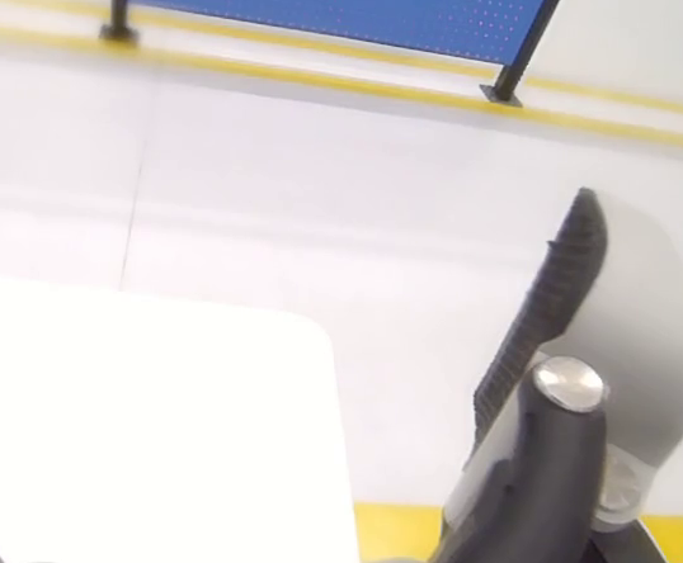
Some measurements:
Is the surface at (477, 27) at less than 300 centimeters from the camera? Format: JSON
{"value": true}

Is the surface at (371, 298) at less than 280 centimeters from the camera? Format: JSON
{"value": true}

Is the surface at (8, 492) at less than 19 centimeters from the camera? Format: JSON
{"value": false}

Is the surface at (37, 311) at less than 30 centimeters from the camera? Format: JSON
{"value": false}

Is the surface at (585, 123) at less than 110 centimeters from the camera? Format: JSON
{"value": false}

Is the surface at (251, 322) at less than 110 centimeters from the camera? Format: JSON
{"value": true}

